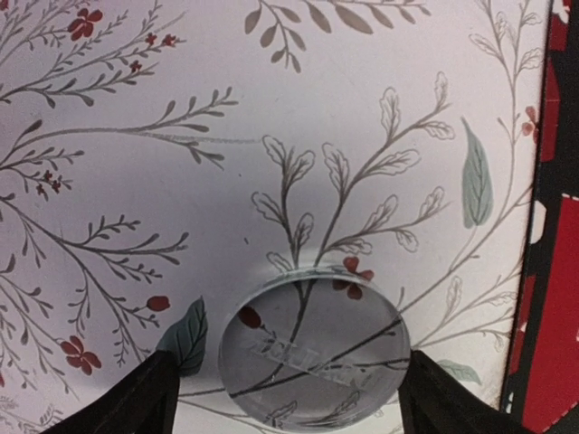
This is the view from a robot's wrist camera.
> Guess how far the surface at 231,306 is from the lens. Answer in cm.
Somewhere near 9.2 centimeters.
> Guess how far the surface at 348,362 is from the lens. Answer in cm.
Somewhere near 9.5 centimeters.
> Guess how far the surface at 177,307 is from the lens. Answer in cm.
Somewhere near 9.2 centimeters.
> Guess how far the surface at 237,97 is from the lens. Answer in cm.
Somewhere near 8.4 centimeters.
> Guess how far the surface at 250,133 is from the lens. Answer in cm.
Somewhere near 8.6 centimeters.
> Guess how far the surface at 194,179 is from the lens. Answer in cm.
Somewhere near 8.7 centimeters.
